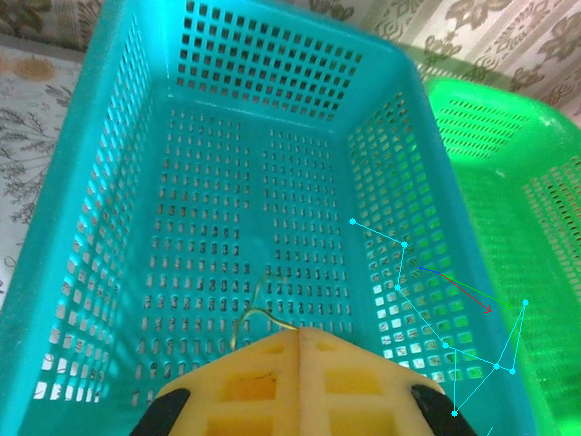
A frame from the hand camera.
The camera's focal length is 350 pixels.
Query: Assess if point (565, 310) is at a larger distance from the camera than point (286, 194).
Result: Yep.
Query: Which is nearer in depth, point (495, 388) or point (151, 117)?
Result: Point (495, 388).
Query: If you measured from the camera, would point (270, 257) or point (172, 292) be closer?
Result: Point (172, 292).
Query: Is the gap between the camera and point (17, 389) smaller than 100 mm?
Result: Nope.
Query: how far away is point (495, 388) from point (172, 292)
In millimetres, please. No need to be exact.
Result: 219 mm.
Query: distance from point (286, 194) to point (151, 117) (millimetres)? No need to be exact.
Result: 138 mm.
